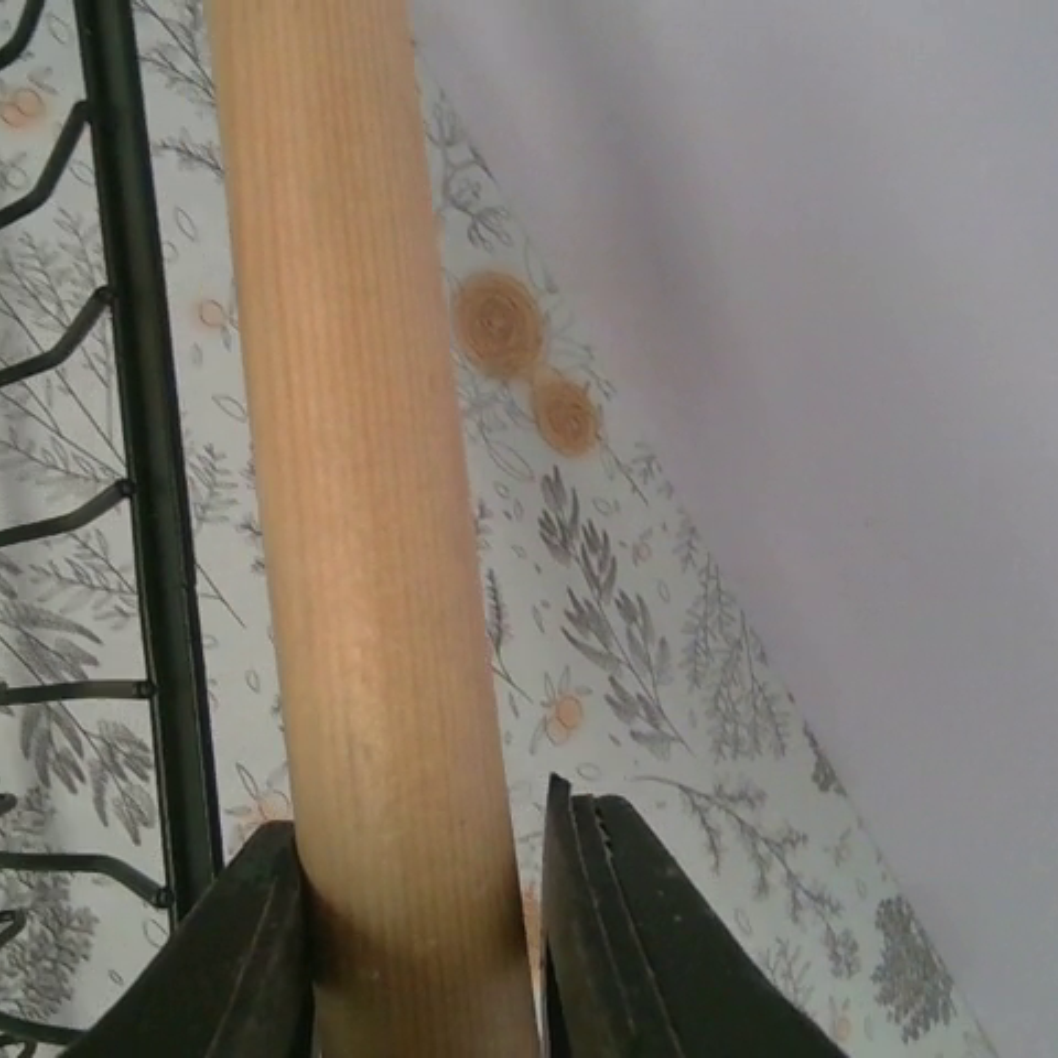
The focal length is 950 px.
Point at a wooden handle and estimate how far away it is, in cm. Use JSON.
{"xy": [360, 461], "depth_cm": 8.0}
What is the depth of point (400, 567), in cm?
8.0
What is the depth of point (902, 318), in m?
0.256
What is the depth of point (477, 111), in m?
0.331
